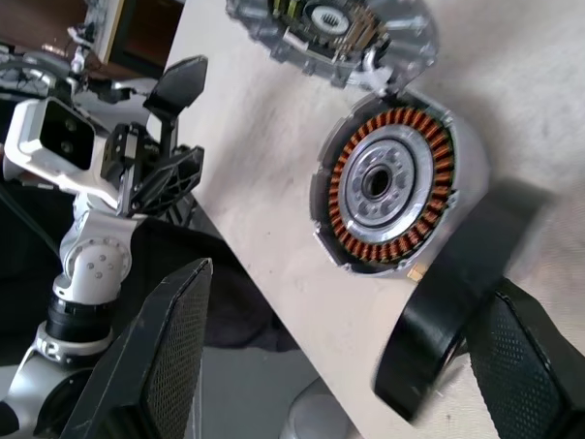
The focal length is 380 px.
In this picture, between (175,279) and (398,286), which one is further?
(398,286)

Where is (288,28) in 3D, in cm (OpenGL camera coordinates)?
(-0.2, 9.0, -17.8)

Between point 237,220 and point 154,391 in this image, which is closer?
point 154,391

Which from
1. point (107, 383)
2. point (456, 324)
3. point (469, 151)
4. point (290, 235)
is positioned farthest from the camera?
point (290, 235)

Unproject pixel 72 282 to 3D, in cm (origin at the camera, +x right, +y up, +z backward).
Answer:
(-18.3, -5.2, -31.4)

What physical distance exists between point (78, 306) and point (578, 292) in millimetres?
343

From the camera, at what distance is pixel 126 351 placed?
0.068 m

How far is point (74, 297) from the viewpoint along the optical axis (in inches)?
12.44

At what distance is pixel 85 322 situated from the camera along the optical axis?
0.328 metres

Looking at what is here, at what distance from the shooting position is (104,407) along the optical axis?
0.058 meters

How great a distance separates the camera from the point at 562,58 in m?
0.156

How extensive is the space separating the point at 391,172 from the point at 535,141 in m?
0.060

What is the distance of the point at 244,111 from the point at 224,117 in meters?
0.045

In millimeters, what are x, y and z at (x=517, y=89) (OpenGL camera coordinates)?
(100, 58, -169)

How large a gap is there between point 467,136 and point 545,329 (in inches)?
4.36

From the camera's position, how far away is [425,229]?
0.539ft

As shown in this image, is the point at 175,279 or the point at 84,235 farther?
the point at 84,235

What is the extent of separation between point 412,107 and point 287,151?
5.60 inches

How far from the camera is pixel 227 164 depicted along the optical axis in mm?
402

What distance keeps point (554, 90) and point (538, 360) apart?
0.440 feet

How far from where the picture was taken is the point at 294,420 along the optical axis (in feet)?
1.299

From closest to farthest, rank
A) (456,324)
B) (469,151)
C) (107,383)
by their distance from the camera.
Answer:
(107,383) < (456,324) < (469,151)

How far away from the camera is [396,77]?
0.175m
